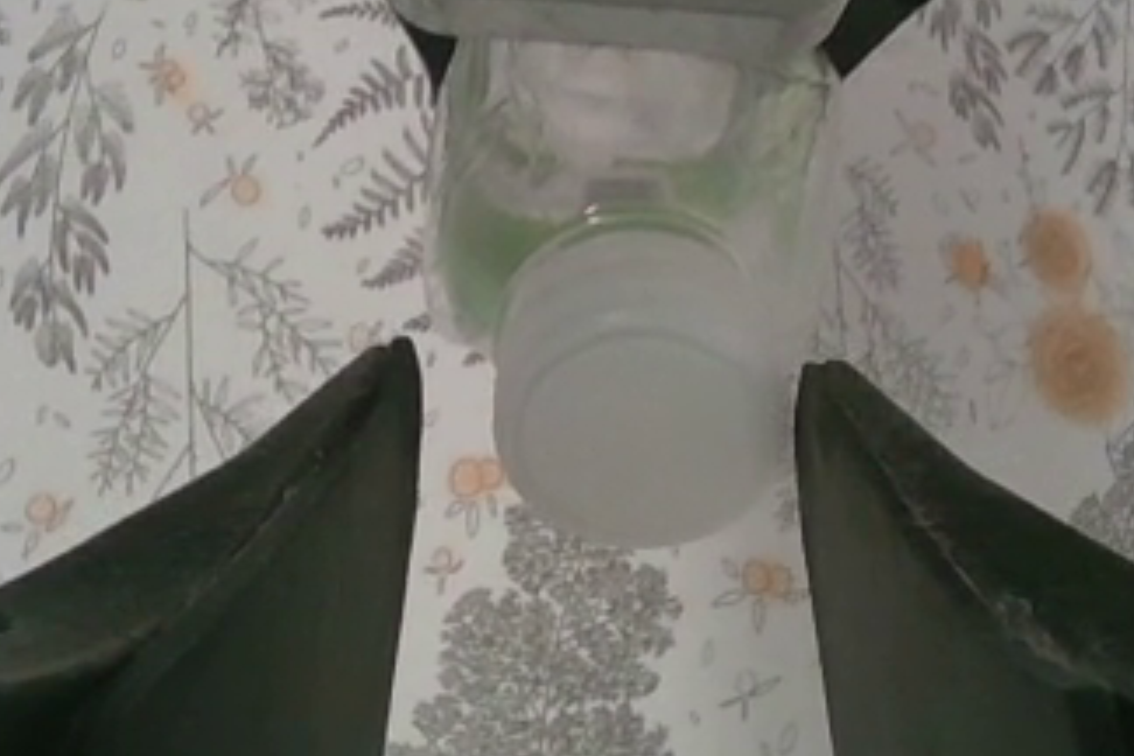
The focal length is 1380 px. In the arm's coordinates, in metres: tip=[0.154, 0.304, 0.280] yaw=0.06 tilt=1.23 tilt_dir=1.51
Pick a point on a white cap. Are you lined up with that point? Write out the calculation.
White cap: at (642, 390)
Where the gripper would land if lowered vertically: (606, 388)
Offset right in the image ≈ 0.003 m
Offset up in the image ≈ -0.001 m
Image right, in the arm's axes = (cos(yaw), sin(yaw)) = (cos(0.06), sin(0.06)) = (0.998, 0.060)
Image up, in the arm's axes = (-sin(yaw), cos(yaw)) = (-0.060, 0.998)
Move = offset right × image right + offset up × image up = 0.003 × (0.998, 0.060) + (-0.001) × (-0.060, 0.998) = (0.003, -0.001) m
Target = tip + move = (0.154, 0.304) + (0.003, -0.001) = (0.157, 0.303) m
Length of the move = √(0.003² + (-0.001)²) = 0.003 m
Lined up (within 0.02 m)? 0.003 < 0.02, so yes
